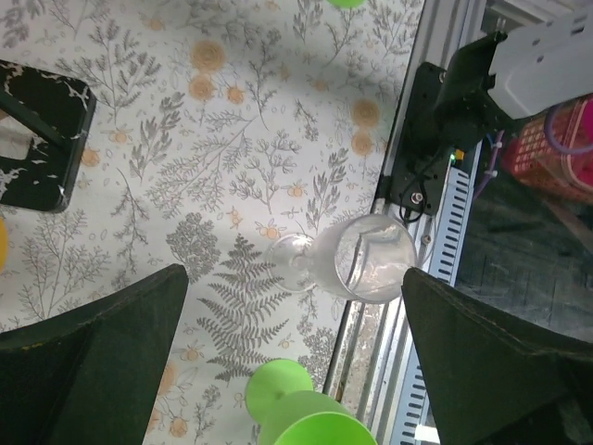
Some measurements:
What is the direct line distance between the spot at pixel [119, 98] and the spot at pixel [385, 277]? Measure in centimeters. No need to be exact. 35 cm
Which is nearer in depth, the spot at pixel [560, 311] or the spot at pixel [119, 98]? the spot at pixel [119, 98]
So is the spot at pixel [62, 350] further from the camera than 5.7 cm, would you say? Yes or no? yes
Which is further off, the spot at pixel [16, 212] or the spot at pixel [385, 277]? the spot at pixel [16, 212]
